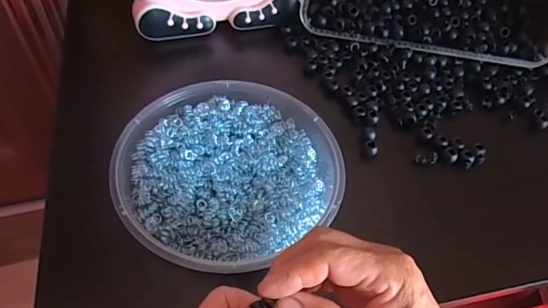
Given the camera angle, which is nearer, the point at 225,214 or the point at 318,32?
the point at 225,214

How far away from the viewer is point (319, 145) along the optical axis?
15.30 inches

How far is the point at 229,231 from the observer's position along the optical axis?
0.343 m

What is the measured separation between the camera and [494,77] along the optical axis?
494 millimetres

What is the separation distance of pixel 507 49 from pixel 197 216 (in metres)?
0.397

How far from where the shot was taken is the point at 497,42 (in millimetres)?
492

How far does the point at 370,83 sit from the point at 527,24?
20.5cm

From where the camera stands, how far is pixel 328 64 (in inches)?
19.07

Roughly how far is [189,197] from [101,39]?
39.9 cm

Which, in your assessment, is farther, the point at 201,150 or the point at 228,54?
the point at 228,54

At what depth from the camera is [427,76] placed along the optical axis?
0.482 meters

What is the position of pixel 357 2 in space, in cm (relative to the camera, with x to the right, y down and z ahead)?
(9.8, -17.6, 49.6)

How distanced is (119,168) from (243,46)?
10.28 inches

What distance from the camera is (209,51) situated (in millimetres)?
533

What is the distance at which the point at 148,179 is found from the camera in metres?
0.346

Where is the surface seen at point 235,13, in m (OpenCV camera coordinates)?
(-0.046, -0.166, 0.502)

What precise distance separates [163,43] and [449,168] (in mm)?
345

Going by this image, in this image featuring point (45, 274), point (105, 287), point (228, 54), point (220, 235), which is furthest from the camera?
point (228, 54)

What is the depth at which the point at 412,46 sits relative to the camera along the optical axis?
496 millimetres

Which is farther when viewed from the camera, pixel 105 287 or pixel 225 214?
pixel 105 287

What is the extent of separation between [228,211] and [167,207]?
1.97 inches

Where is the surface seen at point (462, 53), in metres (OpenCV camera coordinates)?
(0.219, -0.117, 0.495)

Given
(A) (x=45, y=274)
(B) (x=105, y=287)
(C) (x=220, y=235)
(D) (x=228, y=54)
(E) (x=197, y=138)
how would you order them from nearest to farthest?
(C) (x=220, y=235) < (E) (x=197, y=138) < (A) (x=45, y=274) < (B) (x=105, y=287) < (D) (x=228, y=54)
